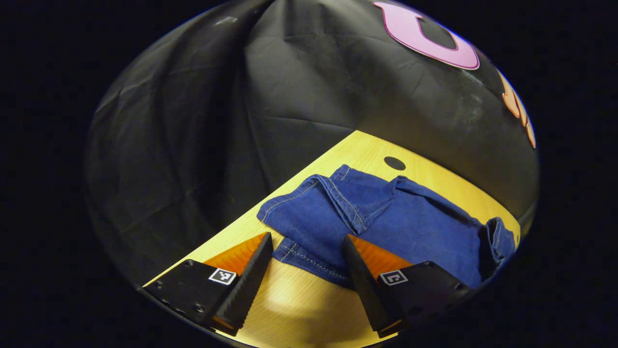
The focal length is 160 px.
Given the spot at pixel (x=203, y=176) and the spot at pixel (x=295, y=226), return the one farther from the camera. the spot at pixel (x=203, y=176)
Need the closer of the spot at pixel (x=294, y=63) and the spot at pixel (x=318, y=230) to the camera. the spot at pixel (x=318, y=230)
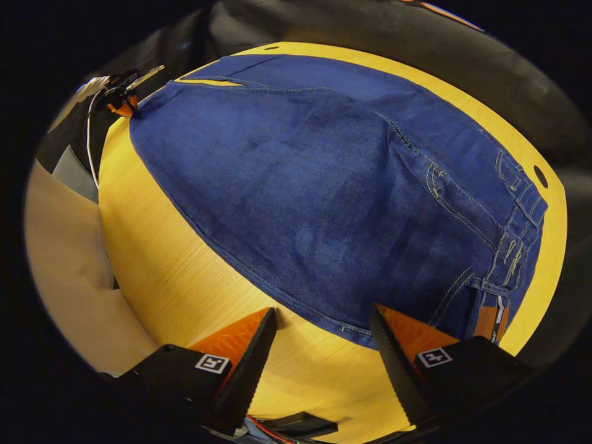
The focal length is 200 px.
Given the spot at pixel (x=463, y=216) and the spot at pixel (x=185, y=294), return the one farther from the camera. the spot at pixel (x=185, y=294)
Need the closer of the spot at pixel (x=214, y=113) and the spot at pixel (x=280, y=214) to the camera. the spot at pixel (x=280, y=214)
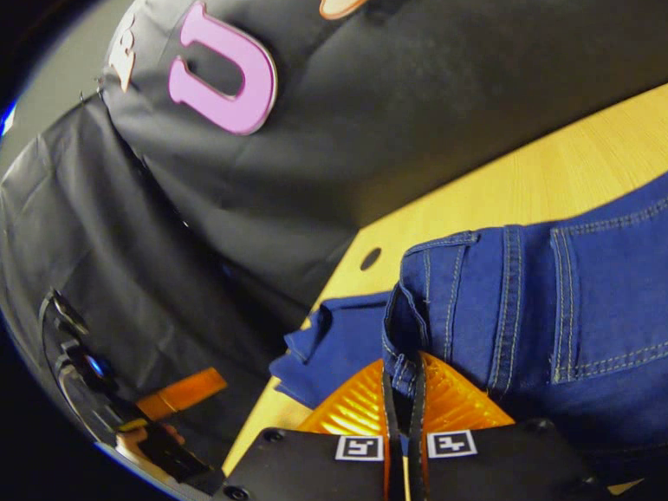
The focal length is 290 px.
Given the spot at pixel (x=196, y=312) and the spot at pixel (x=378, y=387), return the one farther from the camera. the spot at pixel (x=196, y=312)
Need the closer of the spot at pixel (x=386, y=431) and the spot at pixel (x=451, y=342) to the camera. the spot at pixel (x=386, y=431)
